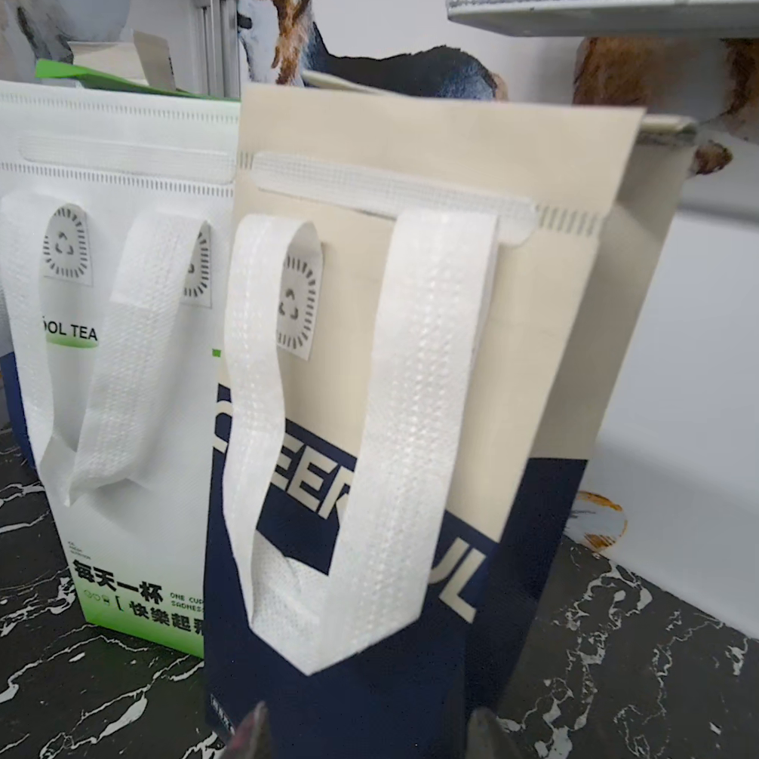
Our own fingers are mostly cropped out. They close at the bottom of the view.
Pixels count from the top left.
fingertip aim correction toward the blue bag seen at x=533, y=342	3.5cm to the right; 5.7cm up
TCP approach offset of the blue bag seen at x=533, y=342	5.1cm
